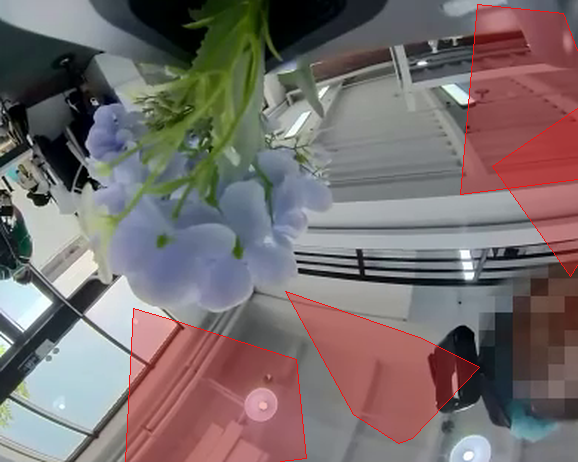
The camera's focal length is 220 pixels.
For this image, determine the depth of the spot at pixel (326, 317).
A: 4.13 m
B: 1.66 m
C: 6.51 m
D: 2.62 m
A
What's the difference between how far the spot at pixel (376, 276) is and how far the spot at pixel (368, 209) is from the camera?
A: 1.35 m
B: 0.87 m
B
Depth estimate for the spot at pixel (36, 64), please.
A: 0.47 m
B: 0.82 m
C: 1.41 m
B
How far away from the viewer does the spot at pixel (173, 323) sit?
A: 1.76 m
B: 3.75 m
B
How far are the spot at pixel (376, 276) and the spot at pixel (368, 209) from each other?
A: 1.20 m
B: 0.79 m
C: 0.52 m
A
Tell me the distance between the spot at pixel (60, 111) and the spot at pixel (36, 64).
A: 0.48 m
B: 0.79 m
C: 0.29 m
B
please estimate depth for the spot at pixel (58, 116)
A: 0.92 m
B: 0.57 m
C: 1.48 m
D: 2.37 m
C
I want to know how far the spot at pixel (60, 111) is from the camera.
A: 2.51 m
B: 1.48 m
B
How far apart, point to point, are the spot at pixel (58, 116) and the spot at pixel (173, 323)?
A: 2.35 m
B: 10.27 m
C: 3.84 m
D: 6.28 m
C
